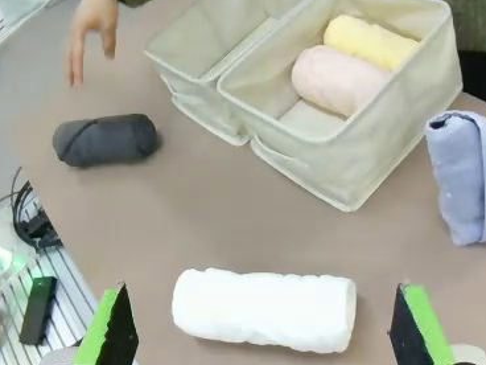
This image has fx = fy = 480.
From the image, the width of the white roll at (303, 314) is estimated at 8.2cm.
Of the white roll at (303, 314) and the yellow roll at (355, 37), the more distant from the viewpoint is the yellow roll.
